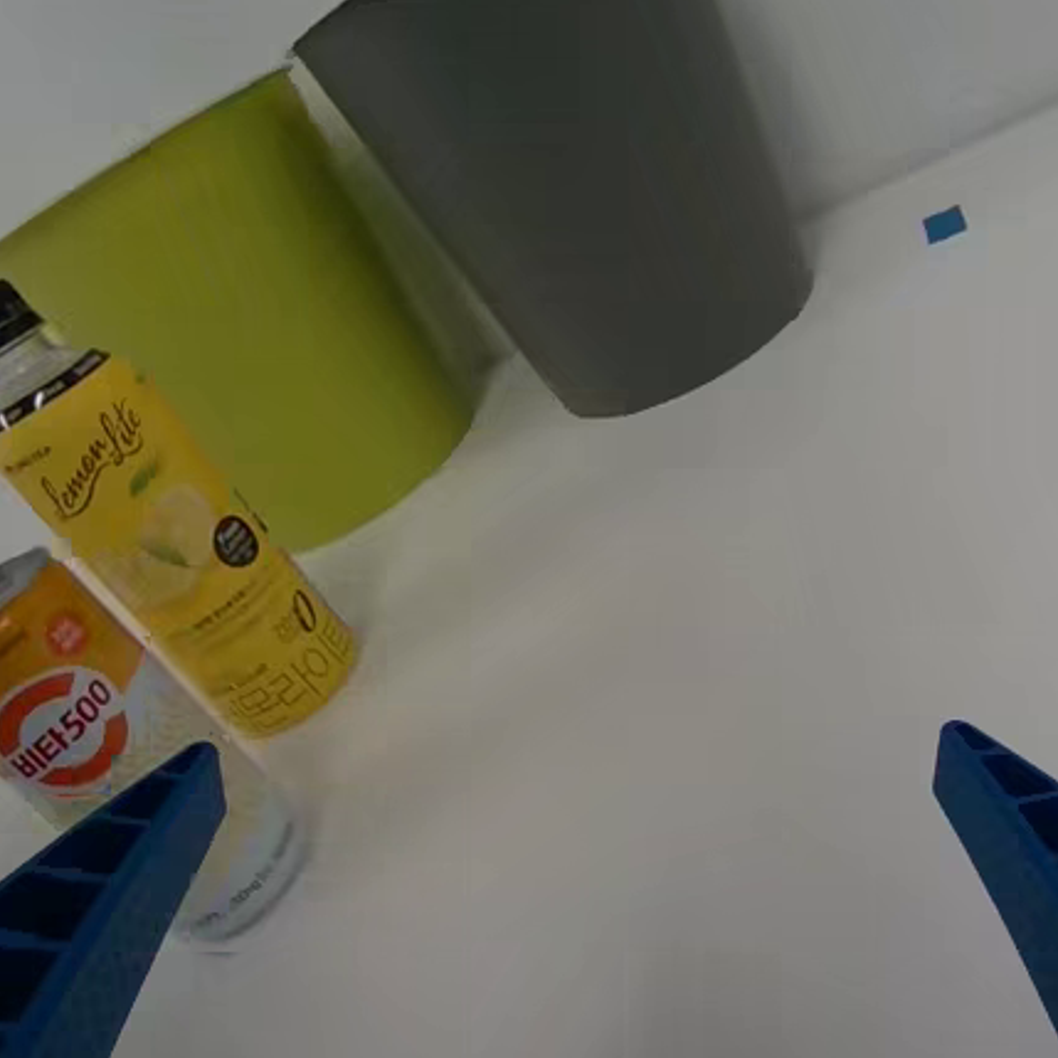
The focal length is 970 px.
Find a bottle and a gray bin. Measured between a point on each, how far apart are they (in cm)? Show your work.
Bottle: pixel (109, 464), depth ≈ 35.5 cm
Gray bin: pixel (570, 92), depth ≈ 41.0 cm
Difference in the image plane ≈ 23.3 cm
Depth difference = 41.0 − 35.5 = 5.5 cm
Straight-line distance = √(difference in the image plane² + depth difference²) = √(23.3² + 5.5²) = 23.9 cm
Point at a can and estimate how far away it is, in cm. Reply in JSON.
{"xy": [72, 706], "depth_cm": 27.8}
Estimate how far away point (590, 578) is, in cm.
38.5
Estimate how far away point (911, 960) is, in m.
0.198
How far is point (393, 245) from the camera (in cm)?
62.6
